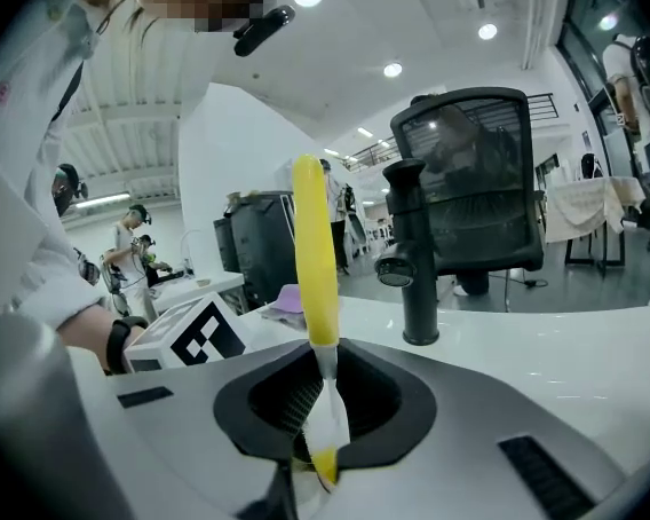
- Tell me the distance between the camera and the spot at pixel 280,252. [centimetres]
- 136 centimetres
- Please determine how far apart the spot at pixel 285,203 and the spot at pixel 347,301 are. [centimetres]
- 121 centimetres
- Let me know the depth of the spot at pixel 270,215. [centimetres]
- 129 centimetres
- Pick the farther one: the spot at pixel 270,320 or the spot at pixel 201,192.
- the spot at pixel 201,192
- Report the depth value at the spot at pixel 272,199. [centimetres]
- 130 centimetres
- Work out how far the spot at pixel 285,203 is from the camera's viewpoint. [centimetres]
- 137 centimetres
- From where this photo was taken, how far away is the spot at pixel 347,301? [centimetres]
- 36 centimetres
- dist the spot at pixel 270,320 to the spot at pixel 201,192? [centimetres]
- 155 centimetres
